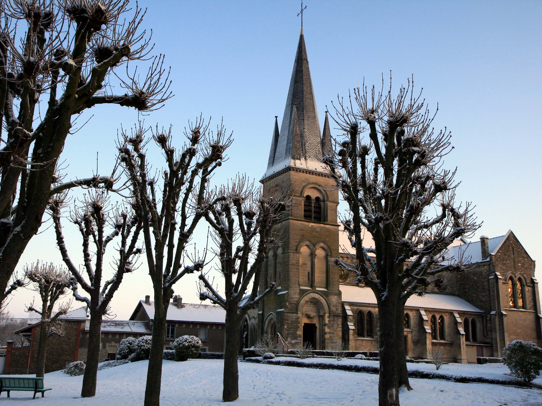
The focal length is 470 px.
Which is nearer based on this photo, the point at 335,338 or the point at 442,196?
the point at 442,196

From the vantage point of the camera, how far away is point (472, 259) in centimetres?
4349

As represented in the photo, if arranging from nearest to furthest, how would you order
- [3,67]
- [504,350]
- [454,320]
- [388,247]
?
[3,67] → [388,247] → [504,350] → [454,320]

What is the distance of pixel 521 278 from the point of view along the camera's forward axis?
4214cm

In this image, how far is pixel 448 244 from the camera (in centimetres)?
1378

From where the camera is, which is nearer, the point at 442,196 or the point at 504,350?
the point at 442,196

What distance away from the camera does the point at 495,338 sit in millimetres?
38837

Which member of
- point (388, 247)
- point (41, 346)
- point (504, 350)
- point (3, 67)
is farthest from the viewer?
point (41, 346)

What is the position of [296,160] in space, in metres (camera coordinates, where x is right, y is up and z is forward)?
(1.96, 3.26, 36.20)

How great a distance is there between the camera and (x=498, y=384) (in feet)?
55.9

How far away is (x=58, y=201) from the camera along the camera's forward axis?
14.9m

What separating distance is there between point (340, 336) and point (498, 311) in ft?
50.2

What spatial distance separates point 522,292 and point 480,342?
6.59 meters

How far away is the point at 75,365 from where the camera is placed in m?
28.0

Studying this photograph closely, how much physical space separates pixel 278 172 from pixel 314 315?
1111 centimetres

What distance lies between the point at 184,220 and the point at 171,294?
2.06 m

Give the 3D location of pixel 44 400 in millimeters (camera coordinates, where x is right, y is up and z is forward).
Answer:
(-7036, -6151, 14684)

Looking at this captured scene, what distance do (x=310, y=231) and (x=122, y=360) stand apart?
15634mm

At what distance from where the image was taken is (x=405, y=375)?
14683 mm

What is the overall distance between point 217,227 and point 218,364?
35.1 ft

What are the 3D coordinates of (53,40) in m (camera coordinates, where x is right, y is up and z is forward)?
(-3.29, 2.46, 7.16)

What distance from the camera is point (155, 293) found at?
1241 cm

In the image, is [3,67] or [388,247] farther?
[388,247]
